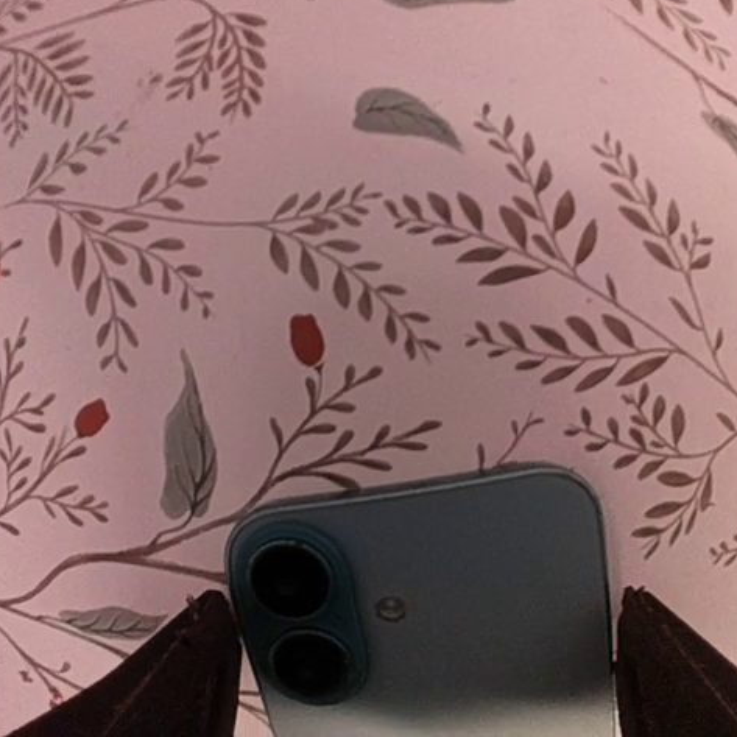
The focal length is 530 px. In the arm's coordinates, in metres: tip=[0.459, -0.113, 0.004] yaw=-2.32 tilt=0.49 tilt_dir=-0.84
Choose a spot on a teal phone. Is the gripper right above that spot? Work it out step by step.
Teal phone: pixel (441, 605)
Where the gripper would land: (426, 621)
Gap right in the picture: about 0.003 m
Gap up in the picture: about 0.004 m
Picture right, in the arm's axes = (cos(yaw), sin(yaw)) = (cos(-2.32), sin(-2.32)) = (-0.681, -0.732)
Picture up, in the arm's axes = (-sin(yaw), cos(yaw)) = (0.732, -0.681)
Move = gap right * picture right + gap up * picture up = 0.003 * (-0.681, -0.732) + 0.004 * (0.732, -0.681) = (0.001, -0.005) m
New position = tip + move = (0.459, -0.113) + (0.001, -0.005) = (0.460, -0.118) m
Length of the move = sqrt(0.001^2 + (-0.005)^2) = 0.005 m
Lined up (within 0.02 m)? 0.005 < 0.02, so yes
